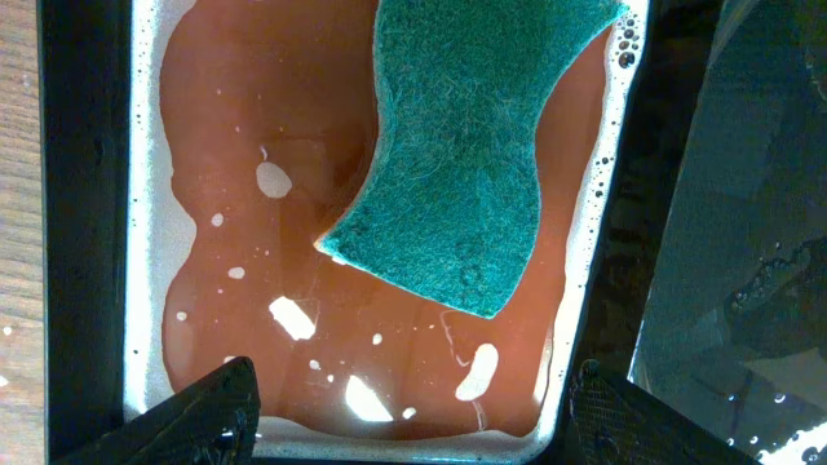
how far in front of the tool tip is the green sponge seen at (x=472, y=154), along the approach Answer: roughly 5.7 centimeters
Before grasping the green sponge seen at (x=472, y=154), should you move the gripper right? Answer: yes
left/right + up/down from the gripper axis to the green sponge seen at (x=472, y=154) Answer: 1.8 centimeters right / 3.7 centimeters up
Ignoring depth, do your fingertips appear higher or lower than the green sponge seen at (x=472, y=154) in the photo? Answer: lower
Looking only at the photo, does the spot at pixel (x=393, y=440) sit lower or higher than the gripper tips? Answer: lower
